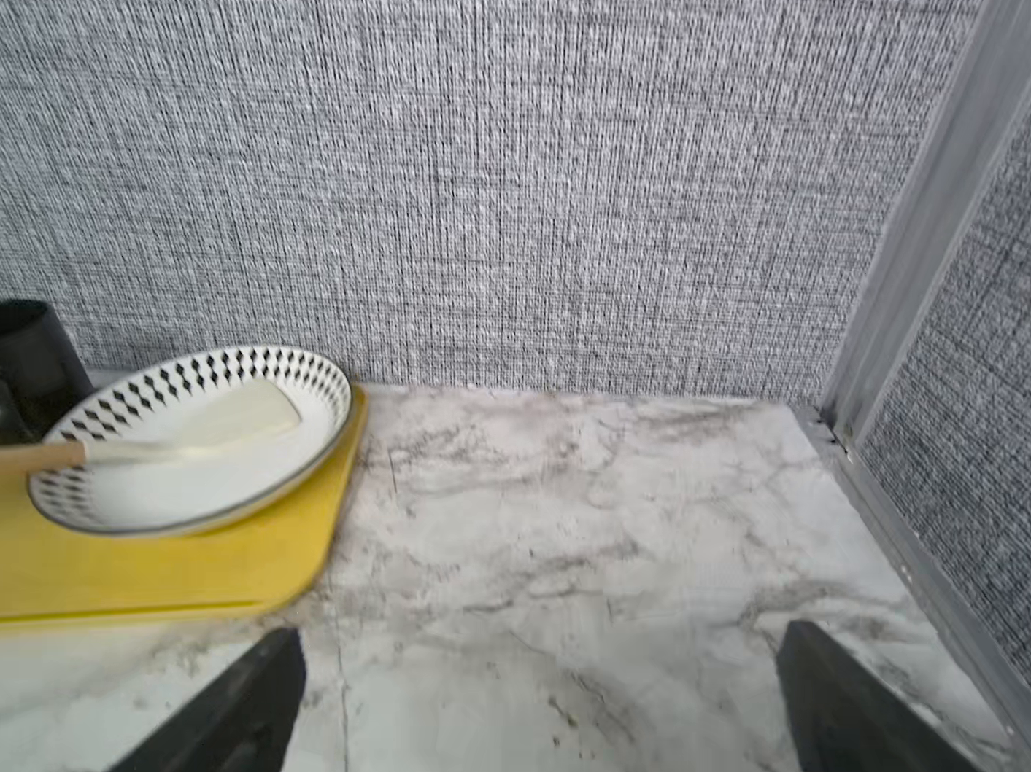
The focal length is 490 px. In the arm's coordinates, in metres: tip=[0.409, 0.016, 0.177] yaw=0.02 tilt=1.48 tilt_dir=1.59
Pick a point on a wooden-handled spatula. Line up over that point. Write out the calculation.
Wooden-handled spatula: at (252, 413)
Spot straight below the gripper: below the picture
Gap right in the picture ≈ -0.241 m
Gap up in the picture ≈ 0.282 m
Picture right, in the arm's axes = (cos(yaw), sin(yaw)) = (cos(0.02), sin(0.02)) = (1.000, 0.020)
Picture up, in the arm's axes = (-sin(yaw), cos(yaw)) = (-0.020, 1.000)
Move = gap right × picture right + gap up × picture up = -0.241 × (1.000, 0.020) + 0.282 × (-0.020, 1.000) = (-0.247, 0.277) m
Target = tip + move = (0.409, 0.016) + (-0.247, 0.277) = (0.162, 0.293) m
Length of the move = √((-0.247)² + 0.277²) = 0.371 m
Lined up to begin with (within 0.02 m)? 0.371 ≥ 0.02, so no
